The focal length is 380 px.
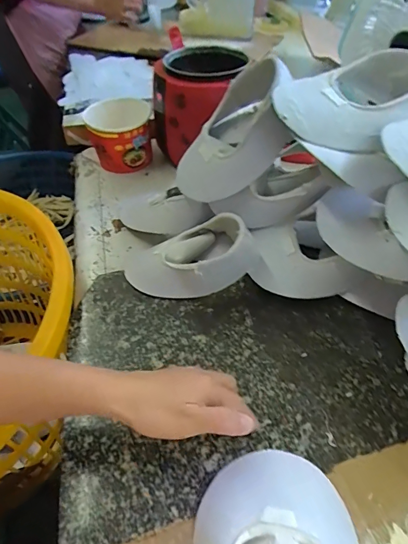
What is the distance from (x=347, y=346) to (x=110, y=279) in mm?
293

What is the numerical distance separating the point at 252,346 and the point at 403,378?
15.2 centimetres

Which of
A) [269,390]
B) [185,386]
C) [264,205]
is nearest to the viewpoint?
[185,386]

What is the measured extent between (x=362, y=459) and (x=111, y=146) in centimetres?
58.2

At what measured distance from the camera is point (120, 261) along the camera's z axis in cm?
53.5

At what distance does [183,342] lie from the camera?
417mm

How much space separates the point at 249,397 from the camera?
14.63 inches

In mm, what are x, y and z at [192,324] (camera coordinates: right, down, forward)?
(-13, 59, 434)

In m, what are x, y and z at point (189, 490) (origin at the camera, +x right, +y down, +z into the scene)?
(-0.012, 0.180, 0.316)

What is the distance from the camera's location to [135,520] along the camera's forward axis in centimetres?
30.4

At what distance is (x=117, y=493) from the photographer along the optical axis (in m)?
0.32

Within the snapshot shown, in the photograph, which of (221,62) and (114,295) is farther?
(221,62)

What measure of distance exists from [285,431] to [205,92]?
0.51 meters

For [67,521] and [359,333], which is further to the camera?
[359,333]

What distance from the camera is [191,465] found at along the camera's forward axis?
1.082 ft

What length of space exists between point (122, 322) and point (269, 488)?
0.23 m

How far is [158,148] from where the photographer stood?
74.6cm

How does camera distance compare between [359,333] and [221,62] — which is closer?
[359,333]

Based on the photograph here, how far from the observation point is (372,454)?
0.33 m

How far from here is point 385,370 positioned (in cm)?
38.9

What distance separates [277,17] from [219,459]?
60.43 inches

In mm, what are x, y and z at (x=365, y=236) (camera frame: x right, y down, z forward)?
(161, -36, 385)

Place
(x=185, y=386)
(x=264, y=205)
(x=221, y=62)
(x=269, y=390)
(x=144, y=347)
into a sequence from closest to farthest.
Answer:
(x=185, y=386)
(x=269, y=390)
(x=144, y=347)
(x=264, y=205)
(x=221, y=62)
